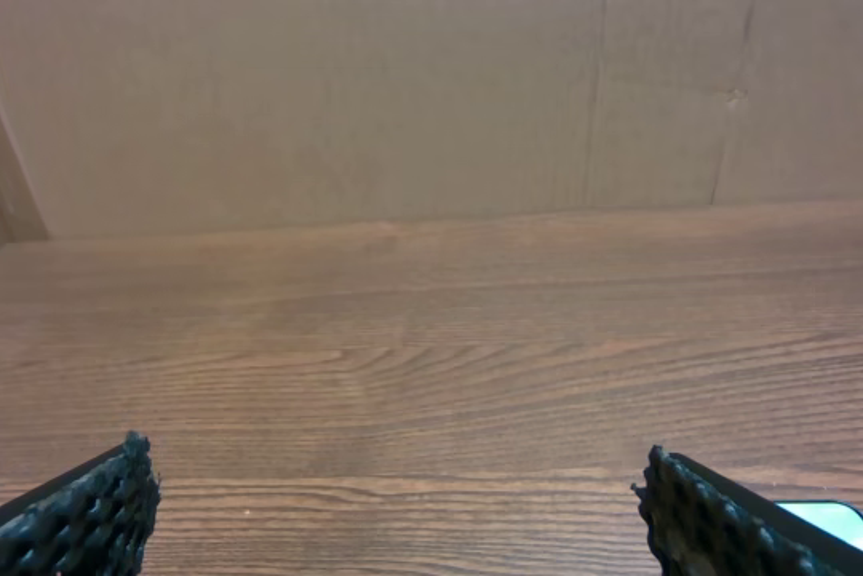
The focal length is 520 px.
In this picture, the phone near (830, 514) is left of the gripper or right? right
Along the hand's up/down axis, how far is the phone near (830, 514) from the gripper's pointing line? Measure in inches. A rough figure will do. down 3in
